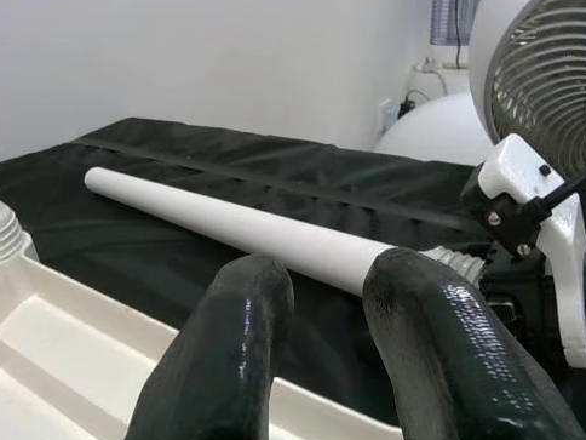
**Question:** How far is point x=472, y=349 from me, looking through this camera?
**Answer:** about 6.2 cm

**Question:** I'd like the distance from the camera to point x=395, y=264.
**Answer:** about 8.8 cm

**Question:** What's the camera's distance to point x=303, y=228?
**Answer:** about 34.4 cm

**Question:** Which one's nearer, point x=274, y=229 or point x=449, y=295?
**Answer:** point x=449, y=295

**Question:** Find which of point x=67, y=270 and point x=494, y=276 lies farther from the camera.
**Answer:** point x=67, y=270

